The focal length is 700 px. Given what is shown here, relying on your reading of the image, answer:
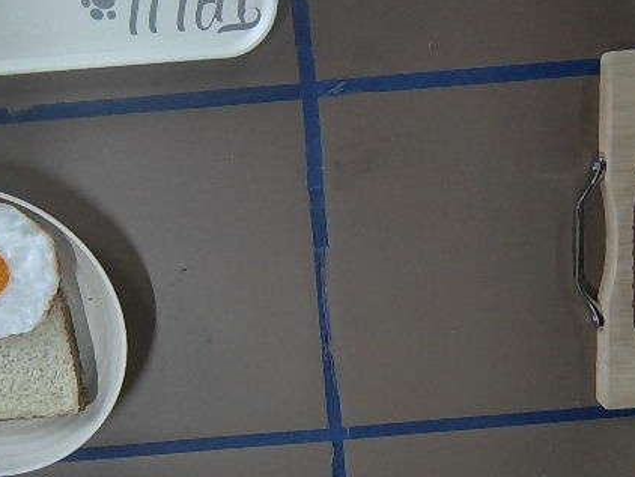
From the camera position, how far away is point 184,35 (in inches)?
17.30

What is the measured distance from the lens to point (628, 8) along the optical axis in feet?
1.419

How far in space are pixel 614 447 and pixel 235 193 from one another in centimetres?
32.5

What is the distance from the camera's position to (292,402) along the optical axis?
1.602 ft

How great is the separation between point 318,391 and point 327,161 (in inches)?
6.31

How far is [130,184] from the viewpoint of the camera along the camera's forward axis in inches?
18.14

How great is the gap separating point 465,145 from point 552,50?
78 millimetres

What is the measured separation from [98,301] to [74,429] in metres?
0.090

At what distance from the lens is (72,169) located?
0.460 metres

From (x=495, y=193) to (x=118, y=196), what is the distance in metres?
0.246

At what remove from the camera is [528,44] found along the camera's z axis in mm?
438

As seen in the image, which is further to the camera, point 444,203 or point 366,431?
point 366,431

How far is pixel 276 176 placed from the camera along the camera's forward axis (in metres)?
0.458

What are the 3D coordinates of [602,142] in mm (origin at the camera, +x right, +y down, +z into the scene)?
(180, -61, 439)

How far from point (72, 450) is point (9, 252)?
5.45 inches

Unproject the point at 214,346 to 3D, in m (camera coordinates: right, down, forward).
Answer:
(-0.071, 0.075, 0.482)

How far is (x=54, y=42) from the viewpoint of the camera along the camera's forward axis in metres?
0.442

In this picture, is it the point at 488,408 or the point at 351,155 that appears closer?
the point at 351,155

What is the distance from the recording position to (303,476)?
19.67 inches

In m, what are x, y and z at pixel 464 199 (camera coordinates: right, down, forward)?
(0.096, -0.026, 0.458)

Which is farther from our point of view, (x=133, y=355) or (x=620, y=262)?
(x=133, y=355)
